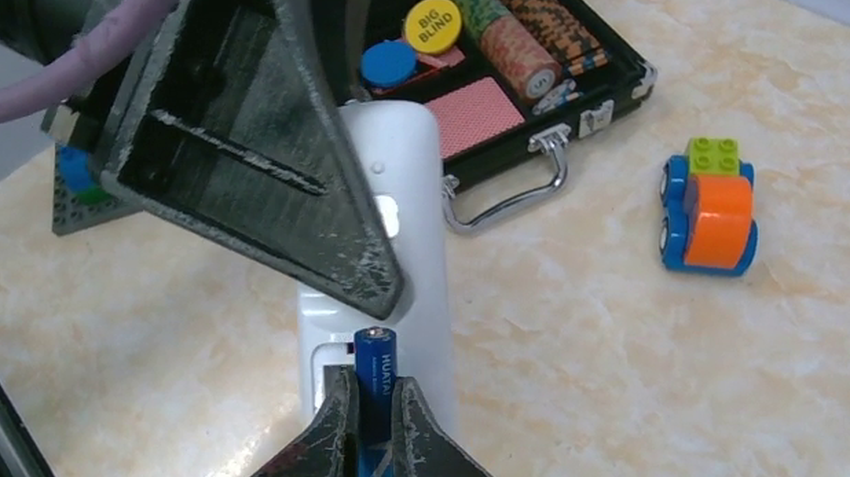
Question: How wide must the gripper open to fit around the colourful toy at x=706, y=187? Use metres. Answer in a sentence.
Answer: A grasp on the colourful toy at x=706, y=187 requires a jaw opening of about 0.061 metres.

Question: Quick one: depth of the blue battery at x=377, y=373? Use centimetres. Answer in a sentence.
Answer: In this image, the depth of the blue battery at x=377, y=373 is roughly 14.1 centimetres.

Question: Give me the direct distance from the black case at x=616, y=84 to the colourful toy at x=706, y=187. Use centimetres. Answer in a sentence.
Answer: The black case at x=616, y=84 and the colourful toy at x=706, y=187 are 12.2 centimetres apart.

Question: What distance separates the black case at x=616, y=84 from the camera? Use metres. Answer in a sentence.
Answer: The black case at x=616, y=84 appears at a camera distance of 0.454 metres.

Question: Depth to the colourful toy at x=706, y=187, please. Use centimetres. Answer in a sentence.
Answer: The colourful toy at x=706, y=187 has a depth from the camera of 38.3 centimetres.

